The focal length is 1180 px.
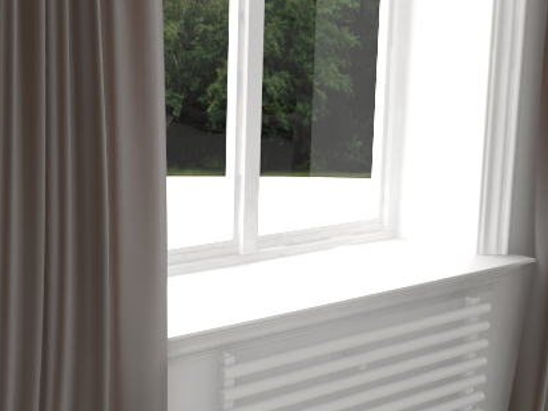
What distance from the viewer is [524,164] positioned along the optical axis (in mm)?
3181

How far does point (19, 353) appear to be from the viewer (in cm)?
204

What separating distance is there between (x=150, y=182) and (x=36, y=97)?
0.29m

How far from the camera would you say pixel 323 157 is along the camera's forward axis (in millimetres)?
3163

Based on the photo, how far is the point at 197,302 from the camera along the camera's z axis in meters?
2.58

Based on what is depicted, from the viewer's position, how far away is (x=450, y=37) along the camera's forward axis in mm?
3147

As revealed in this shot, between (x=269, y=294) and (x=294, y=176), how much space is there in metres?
0.52

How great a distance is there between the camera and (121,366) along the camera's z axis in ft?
7.05

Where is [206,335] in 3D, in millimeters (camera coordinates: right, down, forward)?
(-137, 267, 2409)

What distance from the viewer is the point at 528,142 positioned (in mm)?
3178

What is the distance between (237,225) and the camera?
2.96 metres

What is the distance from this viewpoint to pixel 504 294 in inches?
126

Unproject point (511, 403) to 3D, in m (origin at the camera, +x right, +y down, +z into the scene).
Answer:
(0.65, 0.54, 3.19)

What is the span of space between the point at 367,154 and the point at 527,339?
0.67 m

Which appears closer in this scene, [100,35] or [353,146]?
[100,35]

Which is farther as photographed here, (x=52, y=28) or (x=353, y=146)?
(x=353, y=146)

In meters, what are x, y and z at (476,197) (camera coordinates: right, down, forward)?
(0.54, -0.02, 3.13)

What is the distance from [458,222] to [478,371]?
41cm

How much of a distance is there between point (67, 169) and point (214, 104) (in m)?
0.90

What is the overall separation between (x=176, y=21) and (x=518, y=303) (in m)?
1.25
